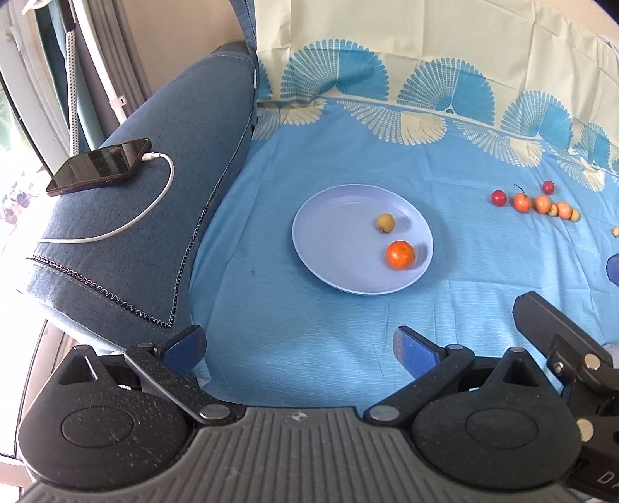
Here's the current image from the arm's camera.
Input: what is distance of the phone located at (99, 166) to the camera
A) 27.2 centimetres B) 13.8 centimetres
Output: A)
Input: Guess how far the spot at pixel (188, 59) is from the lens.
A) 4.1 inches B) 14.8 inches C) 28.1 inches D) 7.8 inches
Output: C)
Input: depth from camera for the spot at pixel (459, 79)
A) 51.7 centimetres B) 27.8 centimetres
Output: A)
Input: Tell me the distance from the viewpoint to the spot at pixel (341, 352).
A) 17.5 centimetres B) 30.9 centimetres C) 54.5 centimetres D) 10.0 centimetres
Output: B)
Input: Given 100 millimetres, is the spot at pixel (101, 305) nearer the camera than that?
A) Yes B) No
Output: B)
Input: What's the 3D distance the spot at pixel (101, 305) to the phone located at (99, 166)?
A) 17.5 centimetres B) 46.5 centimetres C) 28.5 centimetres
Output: A)
